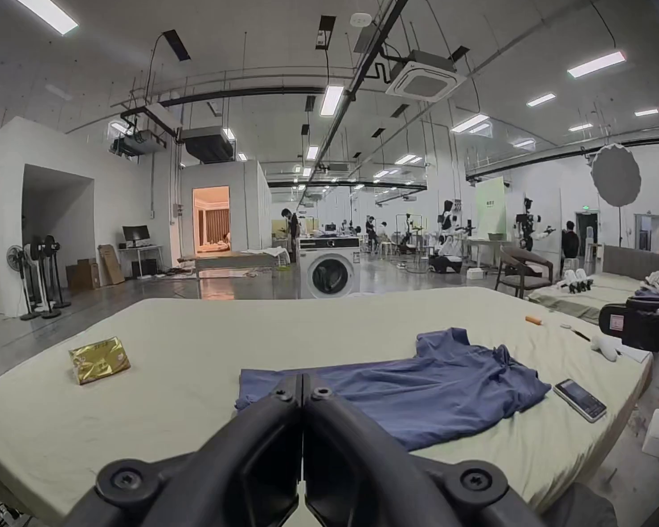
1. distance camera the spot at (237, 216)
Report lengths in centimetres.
693.4 cm
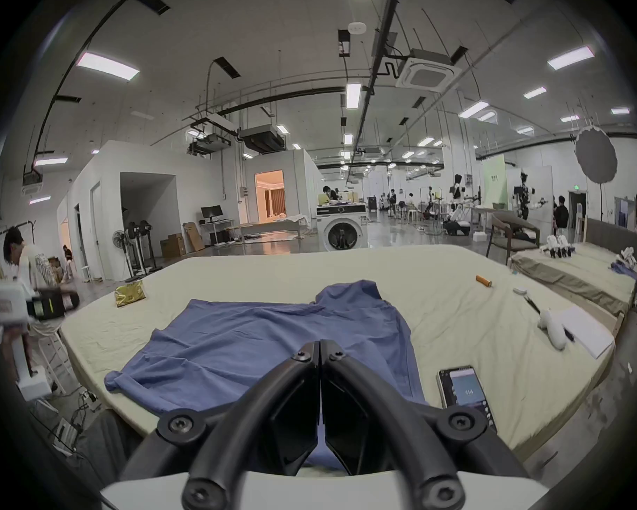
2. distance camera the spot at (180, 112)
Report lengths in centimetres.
504.9 cm
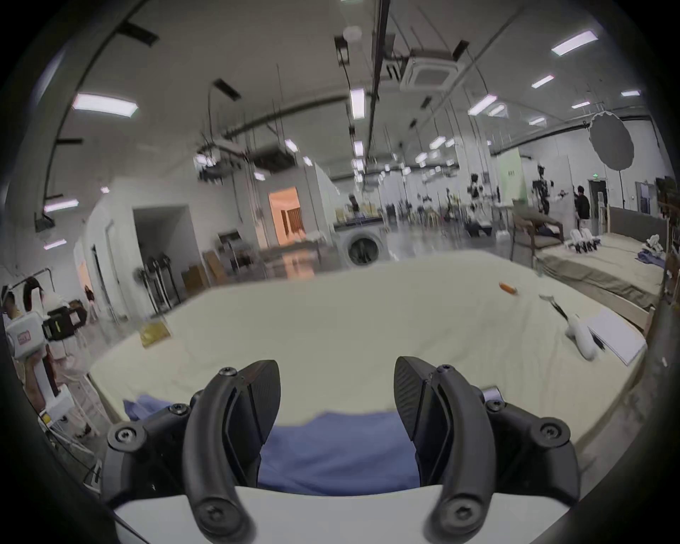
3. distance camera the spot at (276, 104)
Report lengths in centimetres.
498.8 cm
